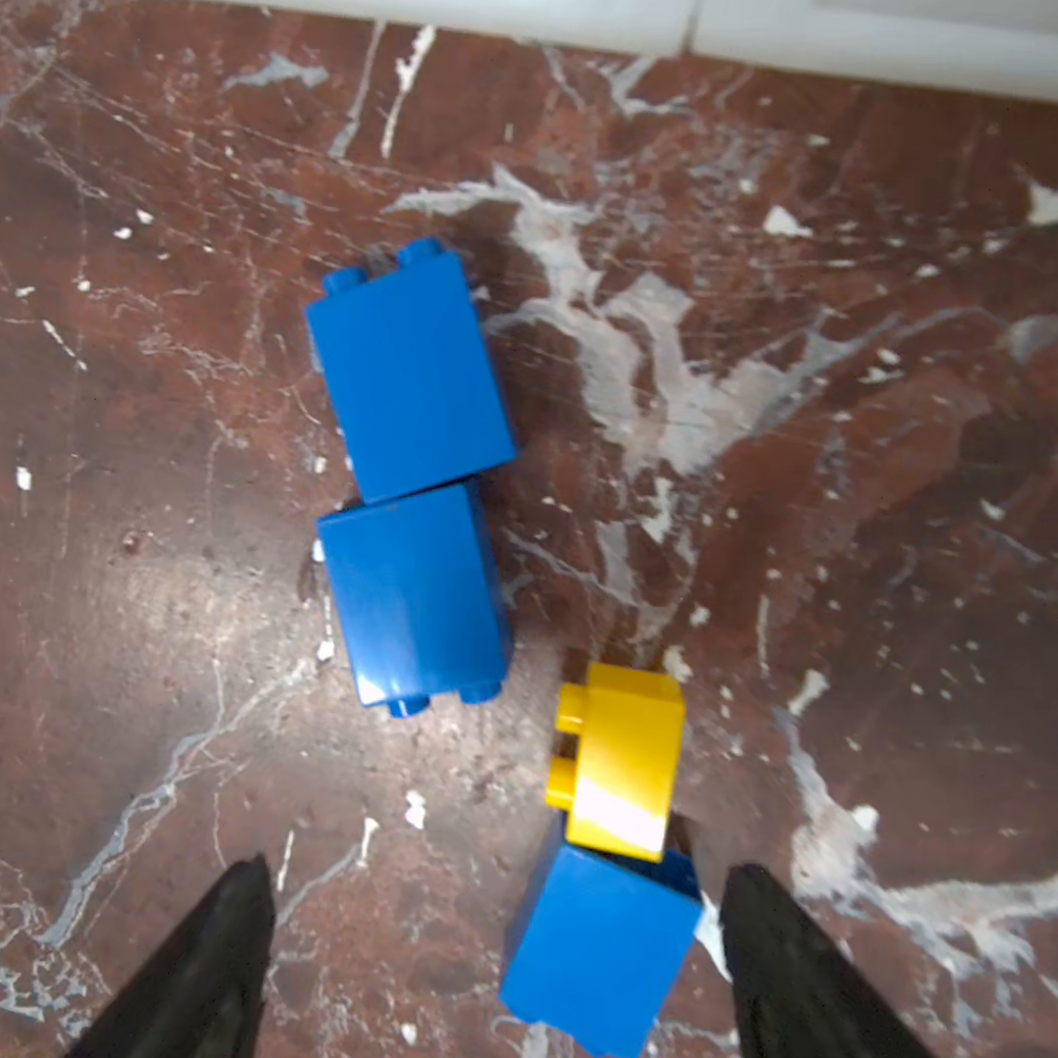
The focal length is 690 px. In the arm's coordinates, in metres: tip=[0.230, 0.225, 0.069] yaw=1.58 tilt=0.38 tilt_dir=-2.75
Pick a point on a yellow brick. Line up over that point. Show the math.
Yellow brick: at (620, 769)
Going straight down, the gripper lands at: (520, 703)
Gap right in the image ≈ 0.021 m
Gap up in the image ≈ -0.005 m
Image right, in the arm's axes = (cos(yaw), sin(yaw)) = (cos(1.58), sin(1.58)) = (-0.009, 1.000)
Image up, in the arm's axes = (-sin(yaw), cos(yaw)) = (-1.000, -0.009)
Move = gap right · image right + gap up · image up = 0.021 · (-0.009, 1.000) + (-0.005) · (-1.000, -0.009) = (0.005, 0.021) m
New position = tip + move = (0.230, 0.225) + (0.005, 0.021) = (0.235, 0.246) m
Distance to move = √(0.005² + 0.021²) = 0.022 m
Lined up to begin with (within 0.02 m)? 0.022 ≥ 0.02, so no
